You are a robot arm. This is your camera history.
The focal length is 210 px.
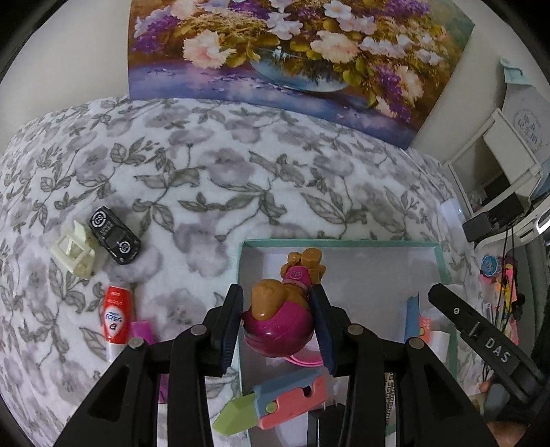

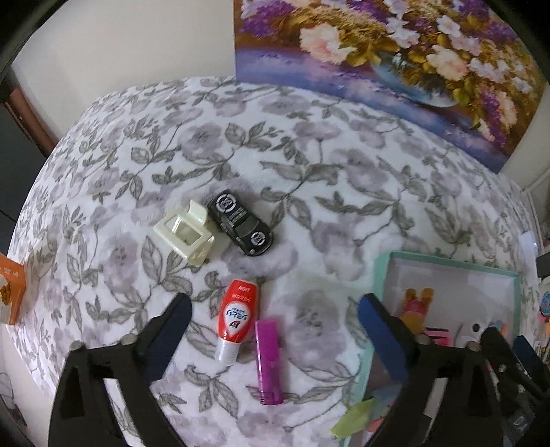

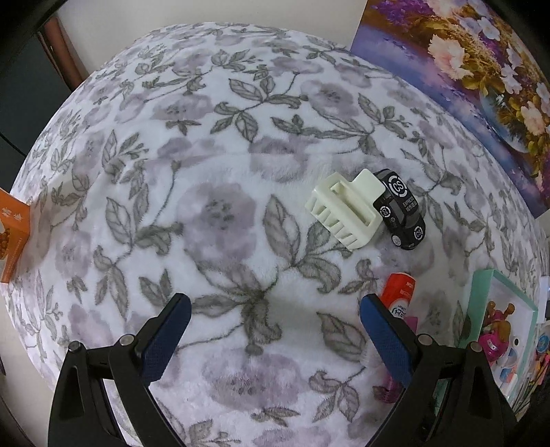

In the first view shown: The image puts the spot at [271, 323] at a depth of 8.9 centimeters.
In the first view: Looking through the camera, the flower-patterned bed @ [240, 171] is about 24.6 centimeters away.
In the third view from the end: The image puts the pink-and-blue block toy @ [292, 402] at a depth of 13.0 centimeters.
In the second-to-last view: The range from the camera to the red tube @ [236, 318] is 15.9 centimeters.
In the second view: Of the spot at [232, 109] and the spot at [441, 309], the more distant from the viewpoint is the spot at [232, 109].
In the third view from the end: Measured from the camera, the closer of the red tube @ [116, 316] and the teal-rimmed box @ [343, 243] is the red tube.
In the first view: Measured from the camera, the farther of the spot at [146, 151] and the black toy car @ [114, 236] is the spot at [146, 151].
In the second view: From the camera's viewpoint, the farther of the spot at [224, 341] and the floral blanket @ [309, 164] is the floral blanket @ [309, 164].
